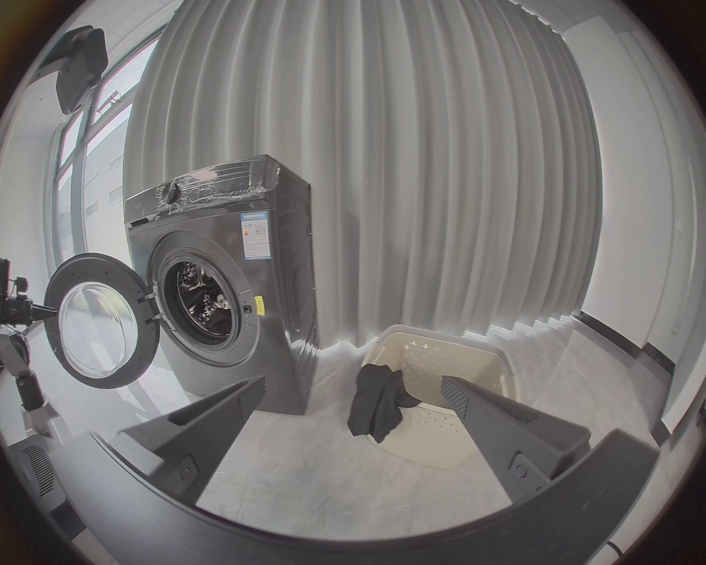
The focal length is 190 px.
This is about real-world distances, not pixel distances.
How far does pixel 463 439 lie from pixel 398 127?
1134 mm

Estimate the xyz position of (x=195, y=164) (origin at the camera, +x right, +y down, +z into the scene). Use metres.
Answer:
(-0.771, -0.579, 0.676)

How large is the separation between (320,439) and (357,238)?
0.807 m

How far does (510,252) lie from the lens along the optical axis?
0.914 m

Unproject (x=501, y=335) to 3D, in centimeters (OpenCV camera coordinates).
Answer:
(100.1, 36.0, 105.7)

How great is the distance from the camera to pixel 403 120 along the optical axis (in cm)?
67.2

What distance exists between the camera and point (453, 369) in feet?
1.801

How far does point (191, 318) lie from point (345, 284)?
690mm

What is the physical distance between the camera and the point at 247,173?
0.358 m

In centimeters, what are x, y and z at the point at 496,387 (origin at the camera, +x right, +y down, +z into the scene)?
(40.4, 29.7, 41.3)

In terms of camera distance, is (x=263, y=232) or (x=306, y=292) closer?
(x=263, y=232)

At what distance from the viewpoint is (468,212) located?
0.829 m

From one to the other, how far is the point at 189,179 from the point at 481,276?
1282 millimetres

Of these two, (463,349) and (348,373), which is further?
(348,373)

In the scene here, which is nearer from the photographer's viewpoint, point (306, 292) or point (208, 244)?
point (208, 244)

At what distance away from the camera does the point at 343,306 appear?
0.986 metres

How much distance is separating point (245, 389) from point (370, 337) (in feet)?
3.371

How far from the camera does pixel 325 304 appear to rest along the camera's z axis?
918 millimetres

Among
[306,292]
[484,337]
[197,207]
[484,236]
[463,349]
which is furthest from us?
[484,337]

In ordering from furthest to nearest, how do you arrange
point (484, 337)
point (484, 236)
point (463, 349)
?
point (484, 337)
point (484, 236)
point (463, 349)

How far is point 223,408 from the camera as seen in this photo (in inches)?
2.39

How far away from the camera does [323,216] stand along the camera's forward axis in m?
0.800

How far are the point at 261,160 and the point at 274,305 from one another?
344 millimetres
